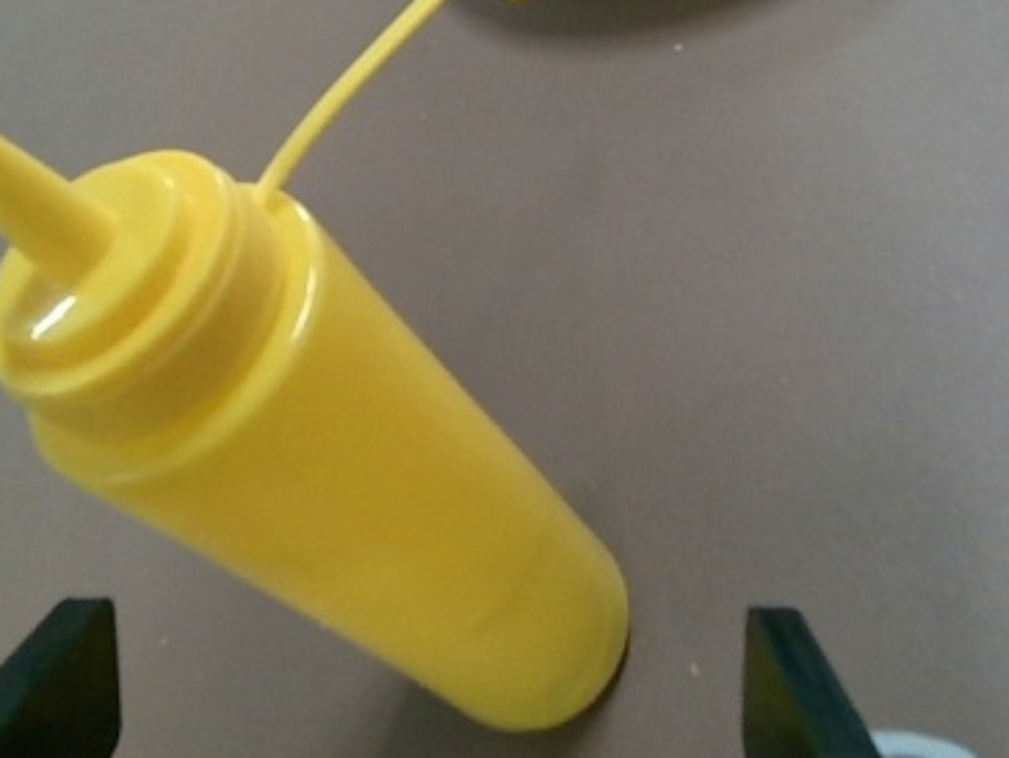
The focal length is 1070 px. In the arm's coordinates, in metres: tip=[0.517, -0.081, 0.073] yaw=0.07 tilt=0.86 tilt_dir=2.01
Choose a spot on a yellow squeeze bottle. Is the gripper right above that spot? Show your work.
Yellow squeeze bottle: at (203, 361)
Going straight down, the gripper lands at: (607, 742)
Error right in the picture ≈ -0.001 m
Error up in the picture ≈ 0.012 m
Picture right, in the arm's axes = (cos(yaw), sin(yaw)) = (cos(0.07), sin(0.07)) = (0.998, 0.070)
Picture up, in the arm's axes = (-sin(yaw), cos(yaw)) = (-0.070, 0.998)
Move = error right × picture right + error up × picture up = -0.001 × (0.998, 0.070) + 0.012 × (-0.070, 0.998) = (-0.002, 0.012) m
Target = tip + move = (0.517, -0.081) + (-0.002, 0.012) = (0.515, -0.069) m
Length of the move = √((-0.002)² + 0.012²) = 0.012 m
Lined up (within 0.02 m)? 0.012 < 0.02, so yes
